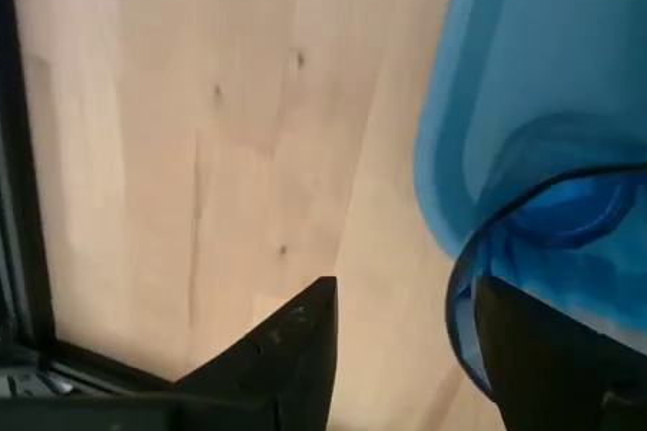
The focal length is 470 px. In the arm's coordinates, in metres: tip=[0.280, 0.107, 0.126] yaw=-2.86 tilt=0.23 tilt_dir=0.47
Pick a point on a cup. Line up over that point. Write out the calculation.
Cup: pixel (633, 264)
Where the gripper would land: (453, 161)
Gap right in the picture ≈ 0.087 m
Gap up in the picture ≈ -0.044 m
Picture right, in the arm's axes = (cos(yaw), sin(yaw)) = (cos(-2.86), sin(-2.86)) = (-0.961, -0.278)
Picture up, in the arm's axes = (-sin(yaw), cos(yaw)) = (0.278, -0.961)
Move = gap right × picture right + gap up × picture up = 0.087 × (-0.961, -0.278) + (-0.044) × (0.278, -0.961) = (-0.096, 0.018) m
Target = tip + move = (0.280, 0.107) + (-0.096, 0.018) = (0.184, 0.125) m
Distance to move = √((-0.096)² + 0.018²) = 0.098 m
Lined up already (within 0.02 m)? 0.098 ≥ 0.02, so no
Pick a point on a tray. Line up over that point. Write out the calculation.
Tray: pixel (540, 63)
Where the gripper would land: (453, 161)
Gap right in the picture ≈ 0.034 m
Gap up in the picture ≈ 0.044 m
Picture right, in the arm's axes = (cos(yaw), sin(yaw)) = (cos(-2.86), sin(-2.86)) = (-0.961, -0.278)
Picture up, in the arm's axes = (-sin(yaw), cos(yaw)) = (0.278, -0.961)
Move = gap right × picture right + gap up × picture up = 0.034 × (-0.961, -0.278) + 0.044 × (0.278, -0.961) = (-0.020, -0.052) m
Target = tip + move = (0.280, 0.107) + (-0.020, -0.052) = (0.260, 0.055) m
Distance to move = √((-0.020)² + (-0.052)²) = 0.056 m
Lined up already (within 0.02 m)? 0.056 ≥ 0.02, so no
